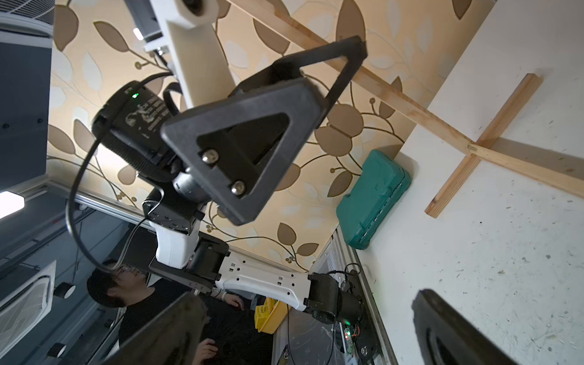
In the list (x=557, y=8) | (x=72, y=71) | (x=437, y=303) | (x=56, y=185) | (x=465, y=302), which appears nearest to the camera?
(x=437, y=303)

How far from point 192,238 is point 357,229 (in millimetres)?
407

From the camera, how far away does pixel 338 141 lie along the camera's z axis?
26.40 inches

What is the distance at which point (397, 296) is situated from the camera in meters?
0.439

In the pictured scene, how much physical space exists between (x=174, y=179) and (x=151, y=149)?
3.8cm

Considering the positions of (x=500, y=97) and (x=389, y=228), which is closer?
(x=500, y=97)

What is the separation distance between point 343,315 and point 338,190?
1.190ft

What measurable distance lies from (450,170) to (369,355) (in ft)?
1.271

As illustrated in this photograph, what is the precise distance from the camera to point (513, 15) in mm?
426

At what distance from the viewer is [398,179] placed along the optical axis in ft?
1.701

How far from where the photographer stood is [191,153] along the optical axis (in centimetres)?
11.9

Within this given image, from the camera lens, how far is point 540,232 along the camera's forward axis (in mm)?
262

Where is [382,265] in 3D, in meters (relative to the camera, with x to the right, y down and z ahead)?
(0.220, 0.186, 0.513)

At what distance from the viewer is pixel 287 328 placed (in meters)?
0.876

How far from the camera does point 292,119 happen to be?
0.333ft

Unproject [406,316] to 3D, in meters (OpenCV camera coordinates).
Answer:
(0.218, 0.236, 0.401)

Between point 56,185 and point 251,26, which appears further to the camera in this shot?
point 56,185

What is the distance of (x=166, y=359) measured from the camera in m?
0.081

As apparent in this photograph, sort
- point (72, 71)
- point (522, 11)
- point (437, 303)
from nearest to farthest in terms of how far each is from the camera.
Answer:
1. point (437, 303)
2. point (522, 11)
3. point (72, 71)

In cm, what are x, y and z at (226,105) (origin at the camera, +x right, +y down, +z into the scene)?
(-3.1, -3.4, 10.5)

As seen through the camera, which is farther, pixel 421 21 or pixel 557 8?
pixel 421 21

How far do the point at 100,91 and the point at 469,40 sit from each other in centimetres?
103.2

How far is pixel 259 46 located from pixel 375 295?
0.652 metres
